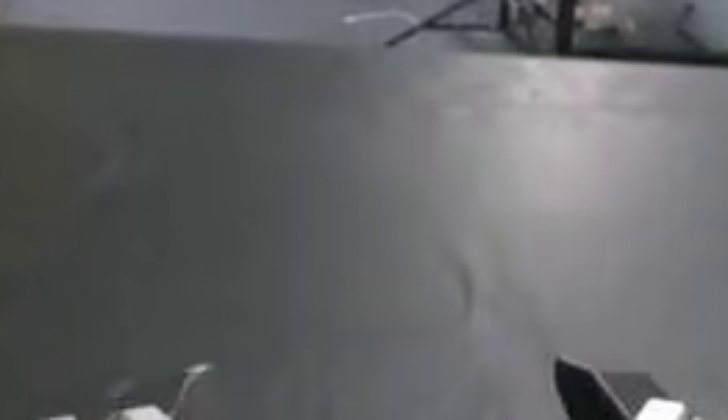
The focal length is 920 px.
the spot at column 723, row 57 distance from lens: 2.452 m
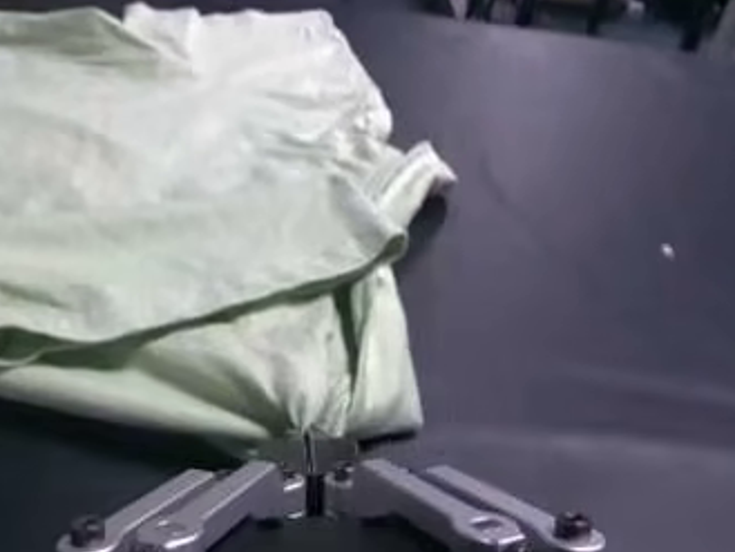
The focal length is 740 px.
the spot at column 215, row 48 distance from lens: 0.494 m
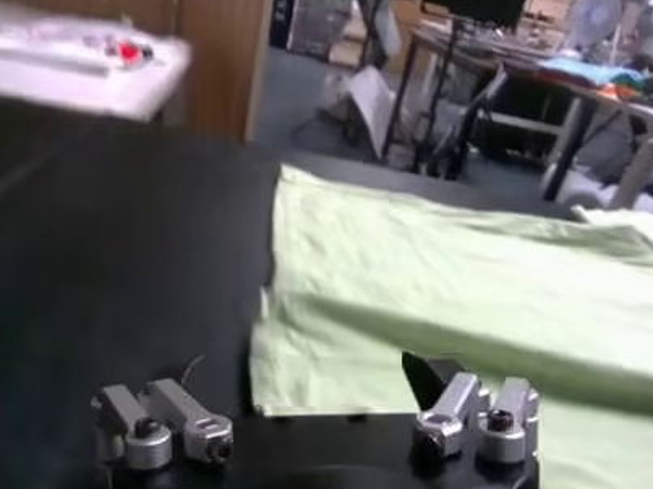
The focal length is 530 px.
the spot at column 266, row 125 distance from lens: 3.463 m
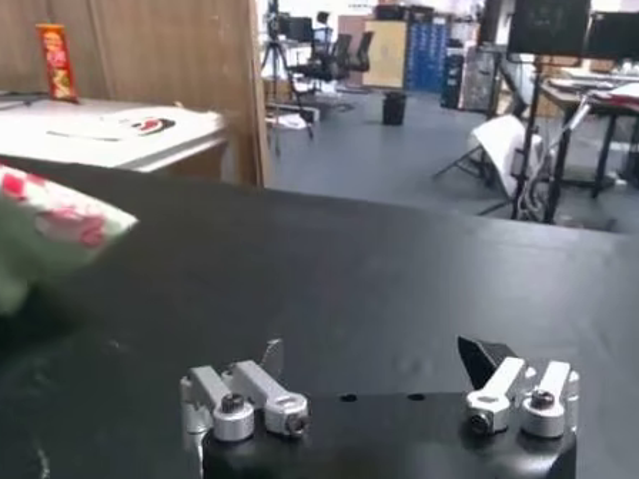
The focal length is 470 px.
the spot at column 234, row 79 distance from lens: 1.539 m
